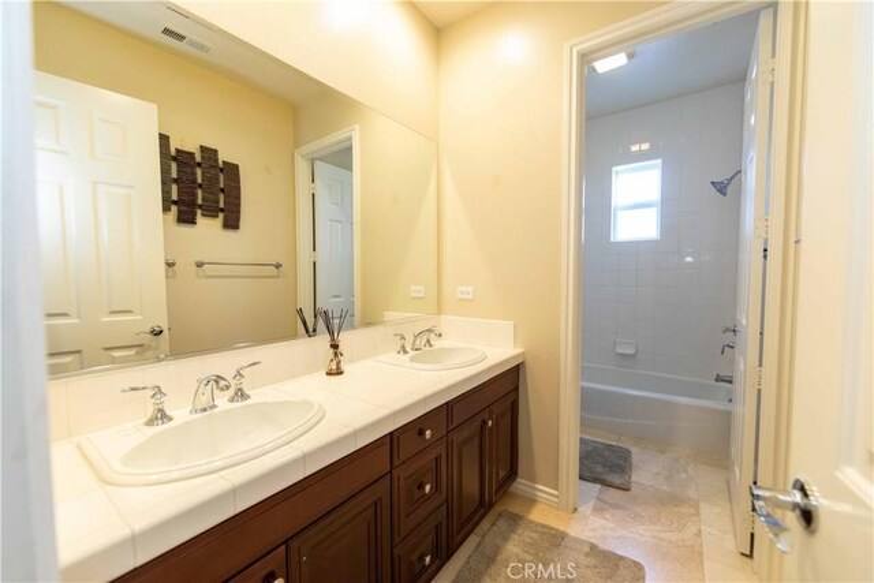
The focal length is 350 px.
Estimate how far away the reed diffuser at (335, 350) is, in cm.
161.0
